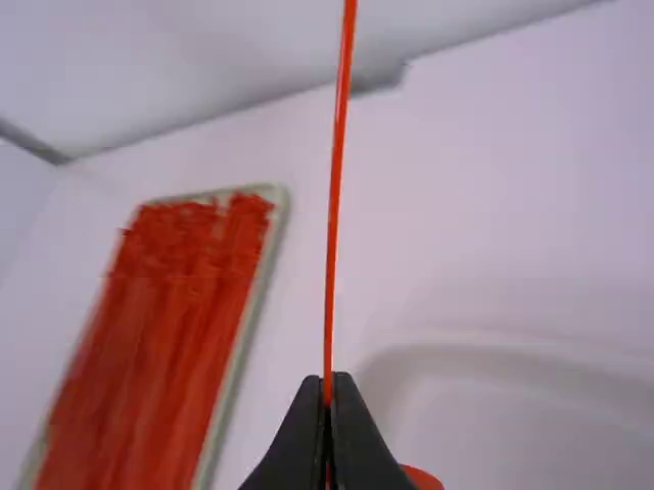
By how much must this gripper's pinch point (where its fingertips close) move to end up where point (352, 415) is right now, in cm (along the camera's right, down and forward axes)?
(0.3, -0.6, -2.5)

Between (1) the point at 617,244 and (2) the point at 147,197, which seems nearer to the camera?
(1) the point at 617,244

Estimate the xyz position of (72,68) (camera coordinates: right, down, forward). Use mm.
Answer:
(-356, -252, 551)

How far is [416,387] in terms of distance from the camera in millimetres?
245

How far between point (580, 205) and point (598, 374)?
0.109m

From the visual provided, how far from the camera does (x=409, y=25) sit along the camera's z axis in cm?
37.5

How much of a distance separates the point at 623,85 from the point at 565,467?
24.1 cm

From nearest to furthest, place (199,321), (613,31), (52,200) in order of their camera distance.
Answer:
(613,31)
(199,321)
(52,200)

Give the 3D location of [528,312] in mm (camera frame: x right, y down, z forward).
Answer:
(118, 37, 235)

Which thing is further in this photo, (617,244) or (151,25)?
(151,25)

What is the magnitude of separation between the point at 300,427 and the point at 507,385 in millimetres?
190

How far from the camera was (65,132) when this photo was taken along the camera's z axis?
71.1 cm

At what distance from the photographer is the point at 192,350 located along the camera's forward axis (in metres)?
0.363

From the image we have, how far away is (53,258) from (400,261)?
59.6 cm

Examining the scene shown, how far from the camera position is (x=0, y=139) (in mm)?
728

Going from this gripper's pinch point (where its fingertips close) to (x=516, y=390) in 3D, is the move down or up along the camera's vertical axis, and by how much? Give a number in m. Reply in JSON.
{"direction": "down", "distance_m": 0.042}

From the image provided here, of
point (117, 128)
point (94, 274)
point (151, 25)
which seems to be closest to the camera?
point (151, 25)

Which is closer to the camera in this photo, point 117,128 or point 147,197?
point 147,197

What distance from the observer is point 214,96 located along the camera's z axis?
53.6 centimetres

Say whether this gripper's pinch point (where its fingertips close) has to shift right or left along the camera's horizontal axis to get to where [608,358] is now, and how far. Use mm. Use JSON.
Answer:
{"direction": "right", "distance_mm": 125}

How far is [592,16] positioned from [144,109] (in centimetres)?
56.0

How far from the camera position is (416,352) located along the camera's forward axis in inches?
9.09

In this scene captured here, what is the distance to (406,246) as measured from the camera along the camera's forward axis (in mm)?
301

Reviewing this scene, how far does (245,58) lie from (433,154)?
27.2 centimetres

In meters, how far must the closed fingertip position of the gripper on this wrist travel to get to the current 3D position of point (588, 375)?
0.156

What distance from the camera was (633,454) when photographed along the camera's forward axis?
0.598 feet

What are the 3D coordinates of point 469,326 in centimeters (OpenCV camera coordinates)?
(8.9, 4.8, 25.1)
